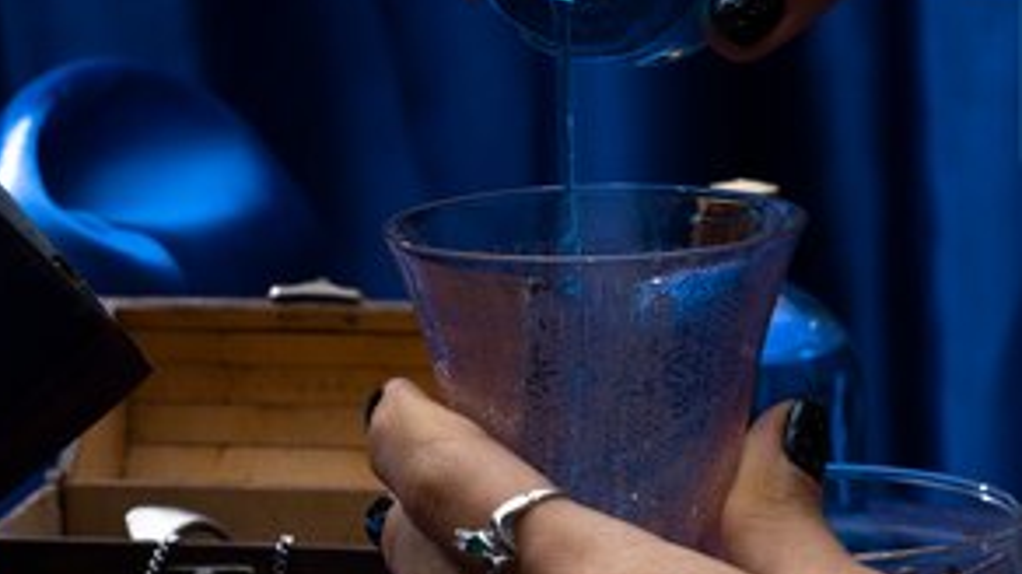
Taking depth into account, what's the distance between the open wooden box lid located at (246, 418) and the clear glass goblet located at (617, 435)? Reply in plain English. Best guess: 35.4 centimeters.
Depth estimate for the clear glass goblet located at (617, 435), please. Reply in plain English. The clear glass goblet located at (617, 435) sits about 75.1 centimeters away.
Find the distance between the open wooden box lid and the camera. Reply in plain English. 109.7 centimeters or so.
